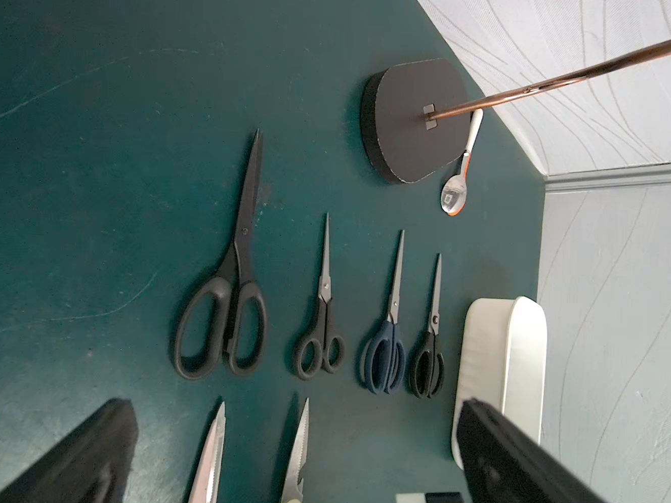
Lateral offset, tool tip to the blue-handled scissors at [382, 370], in cm? Round it. Say it as you would aloud.
Answer:
Right: nine centimetres
How far forward of the tool tip is the blue-handled scissors at [382, 370], along the tool axis, in cm? Round it. Say it as you would aloud.
Answer:
Nineteen centimetres
